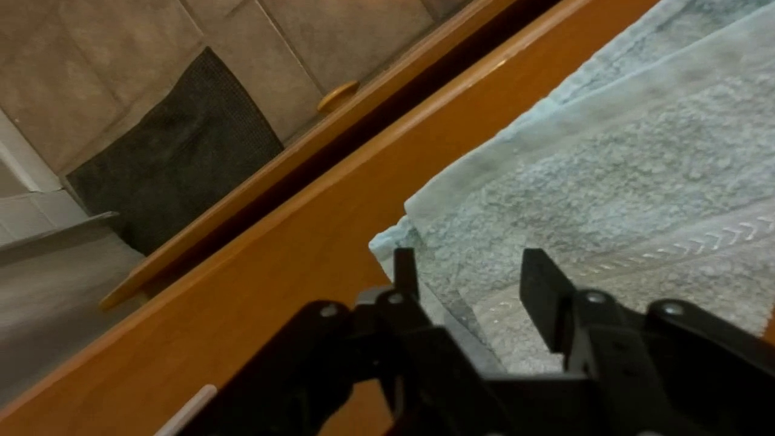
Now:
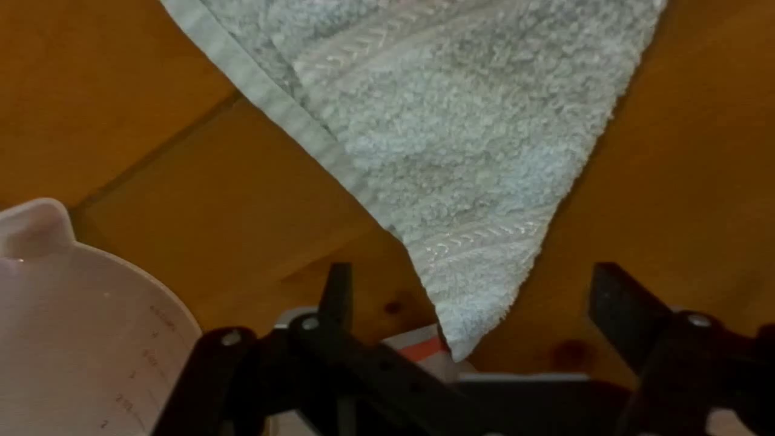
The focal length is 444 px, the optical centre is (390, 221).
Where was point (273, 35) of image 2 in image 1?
[460, 288]
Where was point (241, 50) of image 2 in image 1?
[433, 296]
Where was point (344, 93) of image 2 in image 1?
[510, 328]
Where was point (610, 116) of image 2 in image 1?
hidden
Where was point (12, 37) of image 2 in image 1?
[271, 282]
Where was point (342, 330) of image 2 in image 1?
on the gripper
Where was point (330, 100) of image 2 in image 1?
[499, 333]
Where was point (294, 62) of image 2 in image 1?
[473, 305]
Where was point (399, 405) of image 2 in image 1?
on the gripper
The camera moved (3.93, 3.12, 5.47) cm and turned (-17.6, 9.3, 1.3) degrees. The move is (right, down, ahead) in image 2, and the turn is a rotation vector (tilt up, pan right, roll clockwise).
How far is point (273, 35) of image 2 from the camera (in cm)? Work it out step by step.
Same point in image 1: (460, 288)
Lens distortion: small
With the camera's turn undone = (460, 288) rotated by (17.6, -9.3, -1.3) degrees = (387, 149)
Shift in x = 387 - 273 = 114 px
Pixels from centre = 387 - 390 = -3 px
Depth = (focal length × move right - pixels from centre × move ahead) / shift = (444 × 3.93 - (-3) × 5.47) / 114 = (1744.92 - (-16.41)) / 114 = 1761.33 / 114 = 15.5 cm
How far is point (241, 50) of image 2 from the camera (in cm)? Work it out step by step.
Same point in image 1: (433, 296)
Lens distortion: small
With the camera's turn undone = (433, 296) rotated by (17.6, -9.3, -1.3) degrees = (360, 158)
Shift in x = 360 - 241 = 119 px
Pixels from centre = 360 - 390 = -30 px
Depth = (focal length × move right - pixels from centre × move ahead) / shift = (444 × 3.93 - (-30) × 5.47) / 119 = (1744.92 - (-164.1)) / 119 = 1909.02 / 119 = 16.0 cm
